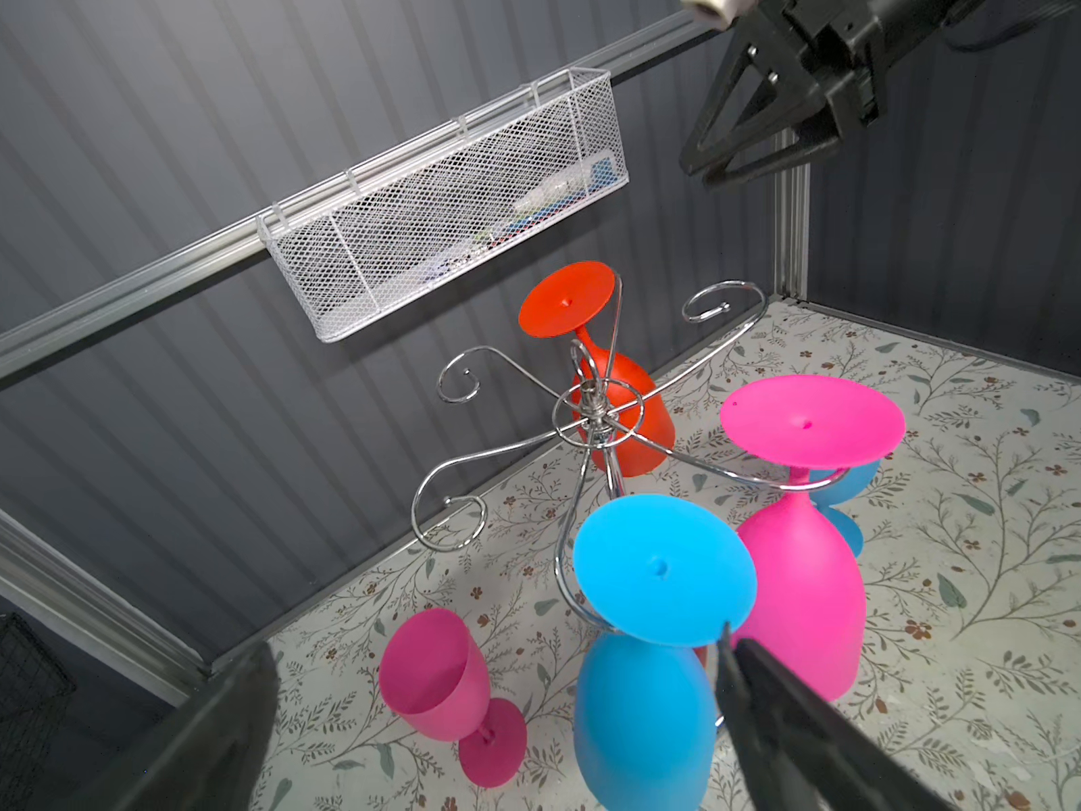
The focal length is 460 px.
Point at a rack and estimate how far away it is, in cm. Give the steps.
Location: (515, 173)
Opposite edges: (288, 282), (617, 120)
Apparent size = √((617 − 288)² + (282 − 120)²) = 367 px
True size ≈ 38.3 cm
Distance from the camera = focal length × true size / apparent size = 460 × 38.3 / 367 = 48.0 cm
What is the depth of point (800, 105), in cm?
24.6
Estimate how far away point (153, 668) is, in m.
0.63
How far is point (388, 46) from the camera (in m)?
0.49
